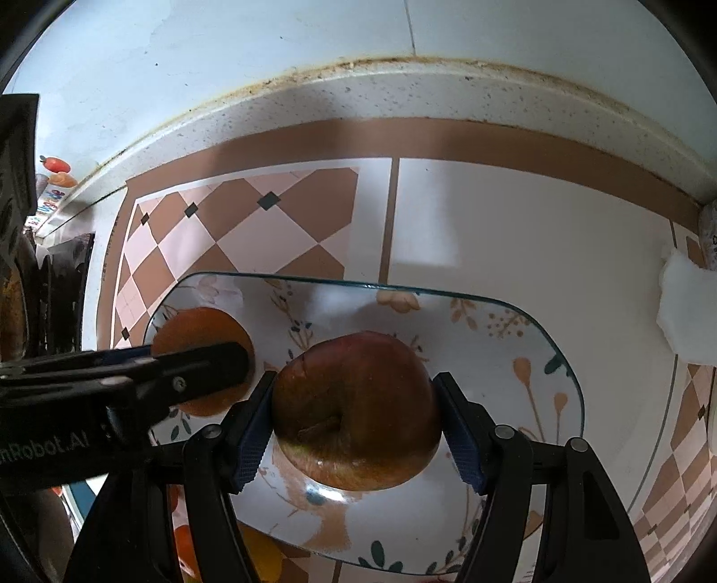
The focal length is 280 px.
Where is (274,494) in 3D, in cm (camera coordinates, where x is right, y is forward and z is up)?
(-5.2, 14.1, -12.1)

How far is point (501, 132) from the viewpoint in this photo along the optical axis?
5.31 inches

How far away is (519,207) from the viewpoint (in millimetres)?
131

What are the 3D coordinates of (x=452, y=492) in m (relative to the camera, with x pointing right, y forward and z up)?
(0.052, 0.118, -0.101)

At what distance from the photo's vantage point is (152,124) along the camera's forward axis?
0.522 feet

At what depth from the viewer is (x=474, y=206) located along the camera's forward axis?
138 mm

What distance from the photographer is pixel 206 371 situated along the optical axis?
9.0 cm

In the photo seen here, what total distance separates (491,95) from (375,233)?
113mm

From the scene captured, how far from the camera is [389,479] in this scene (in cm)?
7.8

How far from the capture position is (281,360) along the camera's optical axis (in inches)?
5.89

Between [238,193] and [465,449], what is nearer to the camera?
[465,449]

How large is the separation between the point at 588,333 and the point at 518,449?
10.3 cm

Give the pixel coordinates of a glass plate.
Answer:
[493, 323]

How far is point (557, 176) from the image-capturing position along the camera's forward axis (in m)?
0.124

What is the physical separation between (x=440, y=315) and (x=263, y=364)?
0.102 m

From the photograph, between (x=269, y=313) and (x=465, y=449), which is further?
(x=269, y=313)

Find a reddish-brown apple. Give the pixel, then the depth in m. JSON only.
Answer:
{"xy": [354, 413], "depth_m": 0.080}

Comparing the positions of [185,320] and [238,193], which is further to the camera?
[238,193]

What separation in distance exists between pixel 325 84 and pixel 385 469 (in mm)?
193
